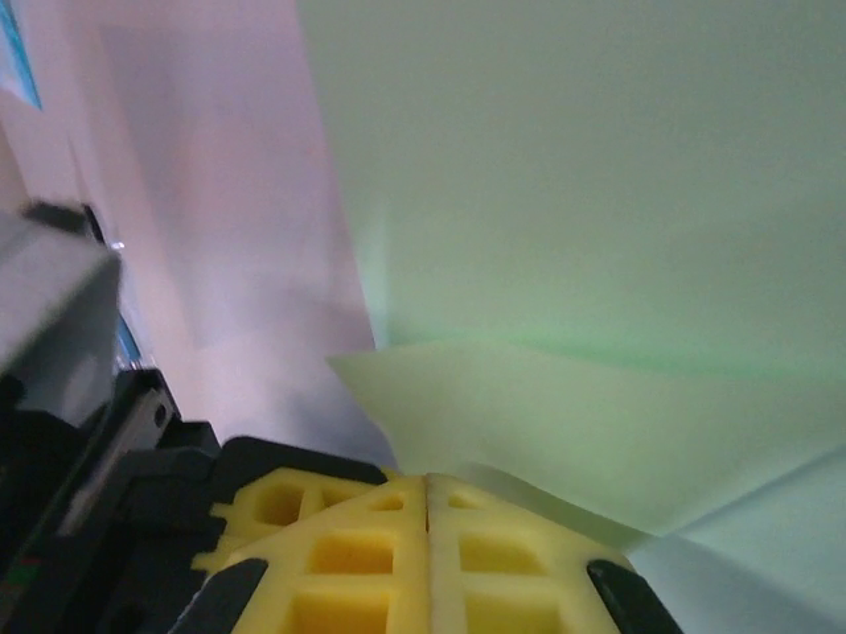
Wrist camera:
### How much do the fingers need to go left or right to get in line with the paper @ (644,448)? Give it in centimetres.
3.2 cm right

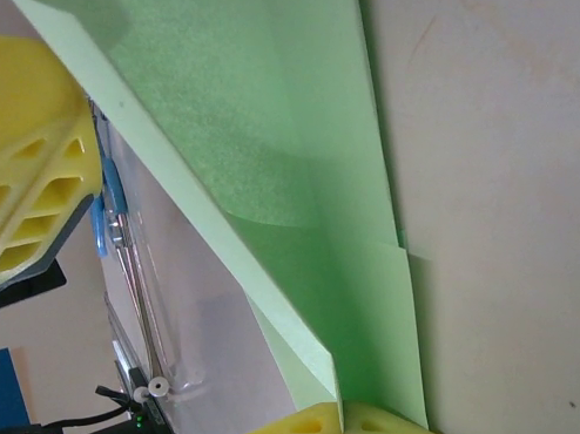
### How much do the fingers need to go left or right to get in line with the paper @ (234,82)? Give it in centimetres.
2.0 cm left

